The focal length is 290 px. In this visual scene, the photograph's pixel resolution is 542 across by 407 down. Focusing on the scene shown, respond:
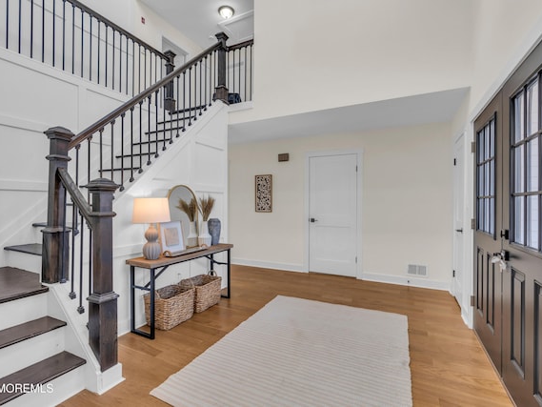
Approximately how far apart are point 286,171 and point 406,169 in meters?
1.94

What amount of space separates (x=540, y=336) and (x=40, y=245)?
3.82 m

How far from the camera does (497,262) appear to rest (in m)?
2.09

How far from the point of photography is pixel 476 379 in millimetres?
2064

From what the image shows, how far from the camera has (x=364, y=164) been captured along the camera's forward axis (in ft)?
15.3

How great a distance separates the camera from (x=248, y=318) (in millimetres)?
3055

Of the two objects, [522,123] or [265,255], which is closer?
[522,123]

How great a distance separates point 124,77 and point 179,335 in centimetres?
391

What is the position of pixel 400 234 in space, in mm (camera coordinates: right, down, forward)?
(1937, 457, 4422)

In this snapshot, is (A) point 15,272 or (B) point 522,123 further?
(A) point 15,272

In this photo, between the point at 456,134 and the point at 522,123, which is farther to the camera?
the point at 456,134

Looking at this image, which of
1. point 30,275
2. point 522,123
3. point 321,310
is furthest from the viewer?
point 321,310

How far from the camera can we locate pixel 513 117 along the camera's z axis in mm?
1912

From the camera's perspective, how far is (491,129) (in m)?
2.34

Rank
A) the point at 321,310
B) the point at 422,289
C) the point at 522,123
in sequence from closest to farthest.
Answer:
the point at 522,123 < the point at 321,310 < the point at 422,289

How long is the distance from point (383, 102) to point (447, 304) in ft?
8.24

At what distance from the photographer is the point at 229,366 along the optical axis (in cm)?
216

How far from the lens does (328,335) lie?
8.87 ft

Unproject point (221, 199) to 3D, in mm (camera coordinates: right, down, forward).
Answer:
(-679, -52, 3939)

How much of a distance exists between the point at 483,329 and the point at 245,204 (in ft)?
13.1

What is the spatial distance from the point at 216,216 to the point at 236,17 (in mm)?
3878

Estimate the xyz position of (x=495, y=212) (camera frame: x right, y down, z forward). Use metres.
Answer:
(1.65, 0.06, 2.19)

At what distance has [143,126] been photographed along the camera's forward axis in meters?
4.17
